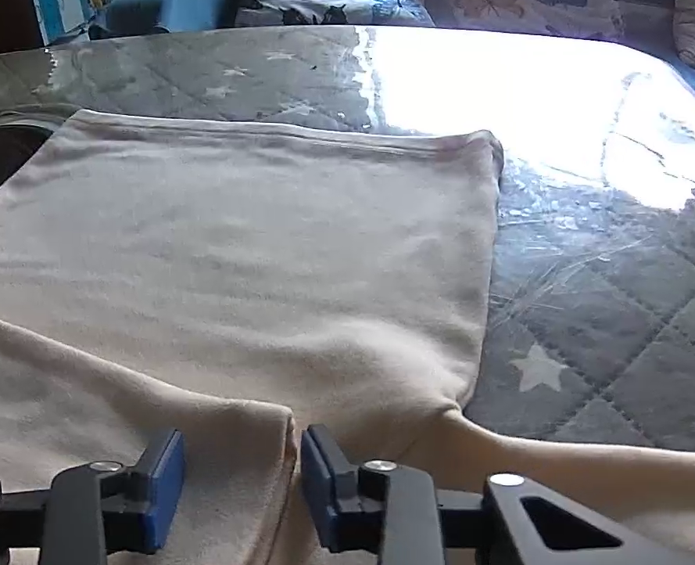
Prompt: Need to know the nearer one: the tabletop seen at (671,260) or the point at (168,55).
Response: tabletop seen at (671,260)

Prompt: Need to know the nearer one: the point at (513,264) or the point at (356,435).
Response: point at (356,435)

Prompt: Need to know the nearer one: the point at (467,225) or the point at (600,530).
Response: point at (600,530)

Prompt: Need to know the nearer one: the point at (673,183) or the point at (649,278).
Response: point at (649,278)

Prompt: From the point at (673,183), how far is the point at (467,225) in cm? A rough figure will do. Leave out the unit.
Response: 16

